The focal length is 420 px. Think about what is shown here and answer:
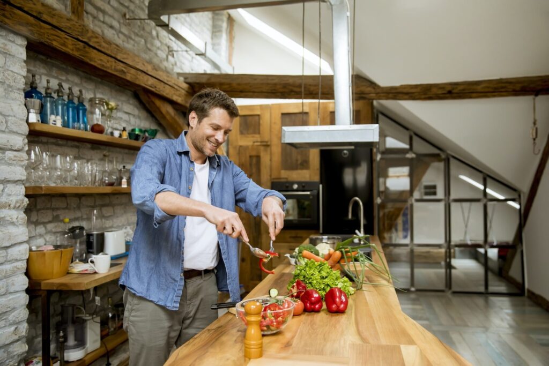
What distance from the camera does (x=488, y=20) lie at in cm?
372

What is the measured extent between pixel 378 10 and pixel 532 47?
1476 mm

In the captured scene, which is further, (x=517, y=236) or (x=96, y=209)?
(x=517, y=236)

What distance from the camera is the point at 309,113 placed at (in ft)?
18.3

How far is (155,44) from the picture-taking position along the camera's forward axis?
4738 millimetres

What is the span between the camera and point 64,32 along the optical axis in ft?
9.77

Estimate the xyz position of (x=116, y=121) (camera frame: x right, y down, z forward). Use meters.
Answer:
(-1.52, -0.59, 4.09)

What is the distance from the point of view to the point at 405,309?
16.5ft

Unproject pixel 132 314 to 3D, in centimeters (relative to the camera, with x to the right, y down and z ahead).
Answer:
(-61, 57, 182)

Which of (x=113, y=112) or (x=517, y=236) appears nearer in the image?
(x=113, y=112)

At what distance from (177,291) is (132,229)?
9.13 feet

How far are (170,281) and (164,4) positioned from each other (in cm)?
269

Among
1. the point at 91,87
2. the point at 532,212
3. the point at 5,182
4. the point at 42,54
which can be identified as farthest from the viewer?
the point at 532,212

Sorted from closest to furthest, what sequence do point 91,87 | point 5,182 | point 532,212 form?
point 5,182, point 91,87, point 532,212

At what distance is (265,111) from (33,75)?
3.19 m

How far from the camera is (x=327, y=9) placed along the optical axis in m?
4.50

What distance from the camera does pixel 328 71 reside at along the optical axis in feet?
21.0

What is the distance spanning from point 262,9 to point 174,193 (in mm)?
4242

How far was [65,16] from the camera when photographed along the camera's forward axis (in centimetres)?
296

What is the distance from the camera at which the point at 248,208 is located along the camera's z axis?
7.09 ft

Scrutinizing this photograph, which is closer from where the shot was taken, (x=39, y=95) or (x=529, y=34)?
(x=39, y=95)

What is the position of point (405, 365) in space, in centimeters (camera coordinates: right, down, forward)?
(40, 56, 129)

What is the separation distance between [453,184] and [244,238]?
517 centimetres
